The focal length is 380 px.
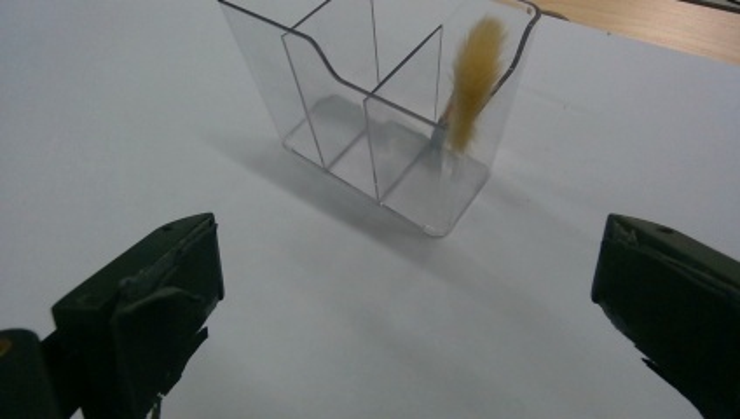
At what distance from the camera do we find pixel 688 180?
212mm

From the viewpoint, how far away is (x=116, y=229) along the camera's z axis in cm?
23.3

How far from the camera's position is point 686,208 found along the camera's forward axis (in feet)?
0.67

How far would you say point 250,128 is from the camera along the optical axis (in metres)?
0.27

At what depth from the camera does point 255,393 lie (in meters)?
0.18

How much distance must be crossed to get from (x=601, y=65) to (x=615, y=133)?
6.4 centimetres

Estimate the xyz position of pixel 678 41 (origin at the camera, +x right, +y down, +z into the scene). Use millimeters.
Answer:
(244, -133, 298)

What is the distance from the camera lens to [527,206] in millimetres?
213

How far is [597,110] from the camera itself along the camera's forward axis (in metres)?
0.24

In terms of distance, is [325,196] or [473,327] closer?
[473,327]

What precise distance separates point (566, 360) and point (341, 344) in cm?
10.4

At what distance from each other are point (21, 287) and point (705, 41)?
50.4cm

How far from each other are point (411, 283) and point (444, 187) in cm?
5.7

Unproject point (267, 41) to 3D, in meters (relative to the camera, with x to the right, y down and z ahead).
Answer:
(-0.044, -0.073, 0.164)

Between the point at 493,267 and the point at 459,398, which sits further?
the point at 493,267

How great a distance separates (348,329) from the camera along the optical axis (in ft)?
0.62

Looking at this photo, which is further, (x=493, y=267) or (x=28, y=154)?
(x=28, y=154)
